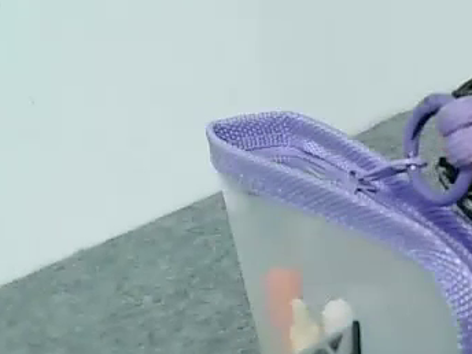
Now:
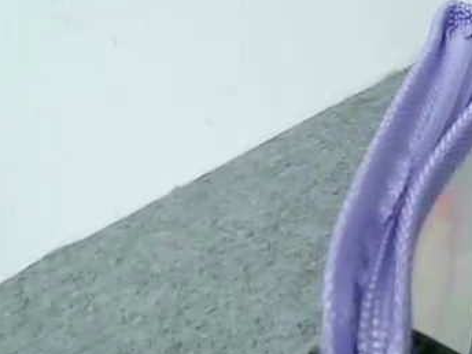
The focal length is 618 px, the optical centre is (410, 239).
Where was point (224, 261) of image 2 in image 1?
[128, 326]
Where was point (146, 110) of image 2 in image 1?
[57, 170]
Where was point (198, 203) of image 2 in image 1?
[102, 266]
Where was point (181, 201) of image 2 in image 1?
[85, 263]
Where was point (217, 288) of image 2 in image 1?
out of view
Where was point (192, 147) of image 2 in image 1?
[102, 209]
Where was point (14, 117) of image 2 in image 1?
out of view
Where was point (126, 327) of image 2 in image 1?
out of view
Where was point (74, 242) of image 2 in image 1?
out of view
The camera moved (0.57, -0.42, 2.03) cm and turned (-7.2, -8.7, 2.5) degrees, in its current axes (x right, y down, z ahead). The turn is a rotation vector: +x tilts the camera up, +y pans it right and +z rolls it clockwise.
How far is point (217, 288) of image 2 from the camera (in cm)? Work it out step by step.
In image 1: out of view, so can't triangulate
Estimated depth ≈ 42.3 cm
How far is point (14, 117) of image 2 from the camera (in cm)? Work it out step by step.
In image 1: out of view, so can't triangulate
Estimated depth ≈ 44.0 cm
